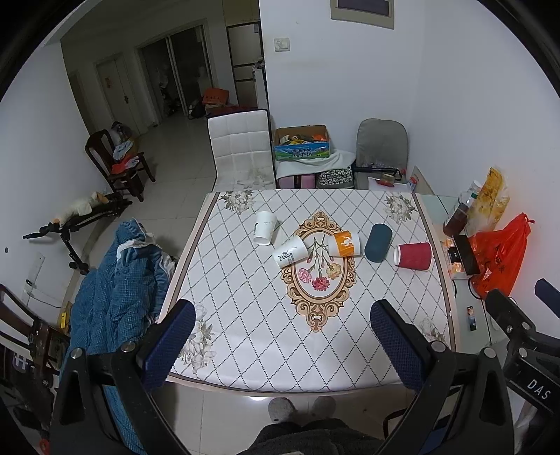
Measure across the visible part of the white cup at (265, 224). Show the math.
Physical span ≈ 10.5 cm
Endpoints: (263, 245), (267, 211)
Span in the image = √((267 − 263)² + (245 − 211)²) = 34 px
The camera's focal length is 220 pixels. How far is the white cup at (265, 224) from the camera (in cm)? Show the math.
Distance from the camera = focal length × physical span ÷ span in the image = 220 × 10.5 ÷ 34 = 67.9 cm
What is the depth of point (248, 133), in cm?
124.1
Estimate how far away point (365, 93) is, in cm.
106.8
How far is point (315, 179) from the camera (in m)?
1.316
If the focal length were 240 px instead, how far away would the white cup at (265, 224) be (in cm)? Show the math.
Distance from the camera = focal length × physical span ÷ span in the image = 240 × 10.5 ÷ 34 = 74.1 cm
